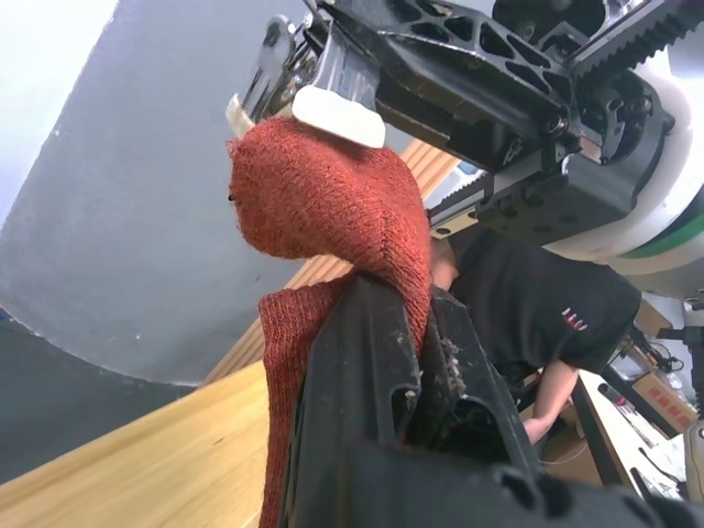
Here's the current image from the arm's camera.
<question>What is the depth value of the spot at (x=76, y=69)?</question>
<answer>Seen from the camera, the spot at (x=76, y=69) lies at a depth of 72.0 centimeters.</answer>
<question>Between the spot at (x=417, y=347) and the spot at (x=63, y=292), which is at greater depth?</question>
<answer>Ranking the spot at (x=417, y=347) and the spot at (x=63, y=292) by depth, the farther comes out as the spot at (x=63, y=292).</answer>
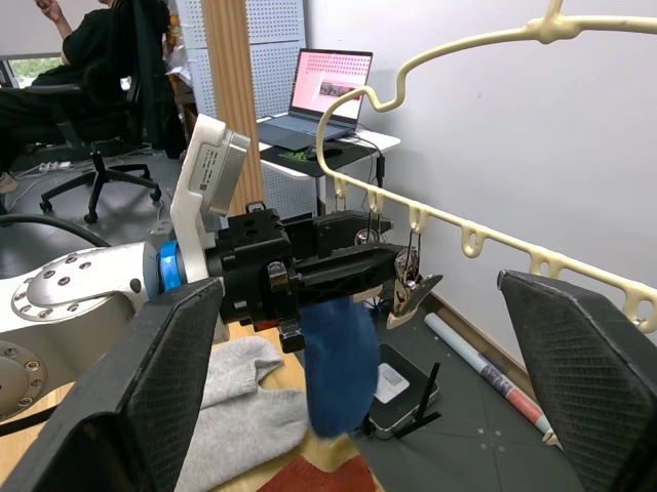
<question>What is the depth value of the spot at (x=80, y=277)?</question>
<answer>Seen from the camera, the spot at (x=80, y=277) lies at a depth of 19.1 centimeters.</answer>
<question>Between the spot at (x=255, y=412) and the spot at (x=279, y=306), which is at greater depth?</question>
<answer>Ranking the spot at (x=255, y=412) and the spot at (x=279, y=306) by depth, the farther comes out as the spot at (x=255, y=412).</answer>
